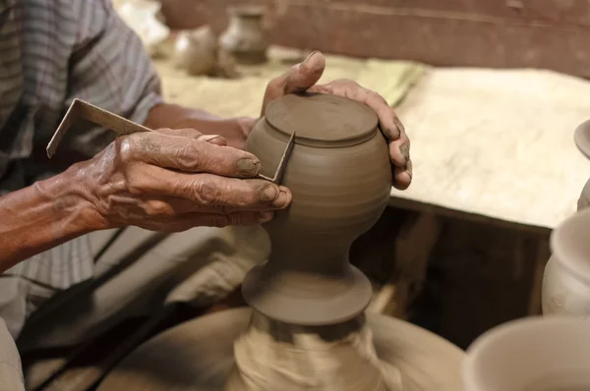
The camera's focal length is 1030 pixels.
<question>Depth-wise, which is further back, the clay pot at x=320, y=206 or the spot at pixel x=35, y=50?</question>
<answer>It would be the spot at pixel x=35, y=50.</answer>
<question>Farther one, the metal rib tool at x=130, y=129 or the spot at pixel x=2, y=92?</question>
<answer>The spot at pixel x=2, y=92 is farther.</answer>
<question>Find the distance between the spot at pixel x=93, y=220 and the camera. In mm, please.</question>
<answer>Roughly 892 mm.</answer>
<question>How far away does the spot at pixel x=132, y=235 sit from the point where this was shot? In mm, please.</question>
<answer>Approximately 1077 mm.</answer>
